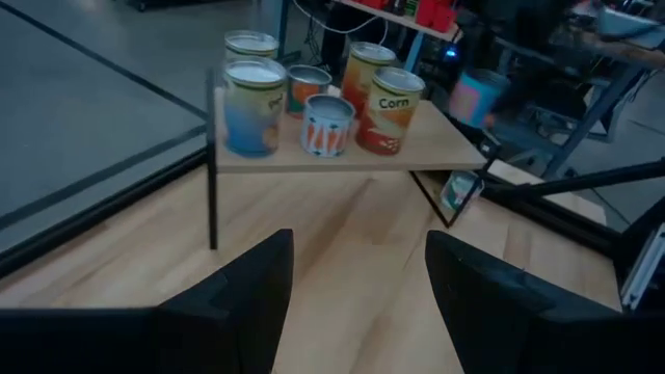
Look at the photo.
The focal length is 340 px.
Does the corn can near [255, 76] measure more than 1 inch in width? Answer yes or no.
Yes.
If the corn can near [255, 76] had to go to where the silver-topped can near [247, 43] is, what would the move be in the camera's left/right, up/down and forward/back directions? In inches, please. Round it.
1 inch to the left, 3 inches up and 3 inches forward.
